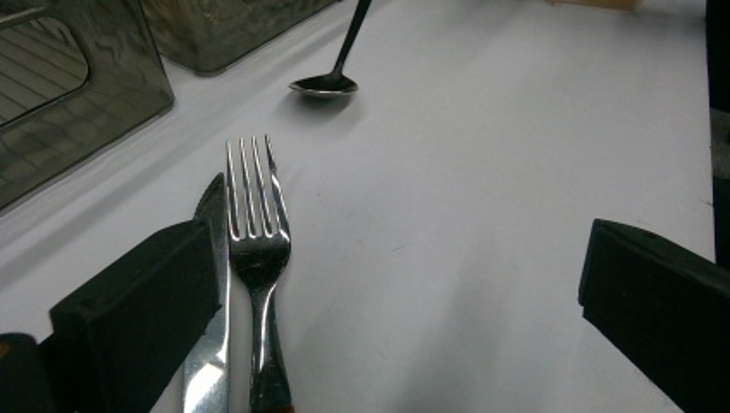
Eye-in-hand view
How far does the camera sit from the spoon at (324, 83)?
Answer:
20.4 centimeters
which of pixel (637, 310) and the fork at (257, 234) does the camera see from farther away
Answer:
the fork at (257, 234)
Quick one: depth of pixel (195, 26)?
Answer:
19.3 centimeters
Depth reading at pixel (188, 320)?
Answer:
7.0 centimeters
